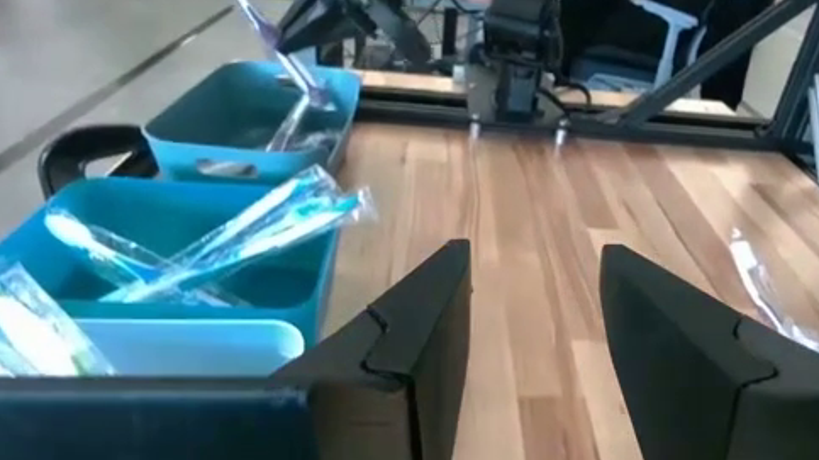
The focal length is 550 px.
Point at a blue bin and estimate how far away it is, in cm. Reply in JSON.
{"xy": [216, 128], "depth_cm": 54.7}
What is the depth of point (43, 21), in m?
3.66
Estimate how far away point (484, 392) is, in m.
0.35
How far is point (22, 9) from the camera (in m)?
3.83
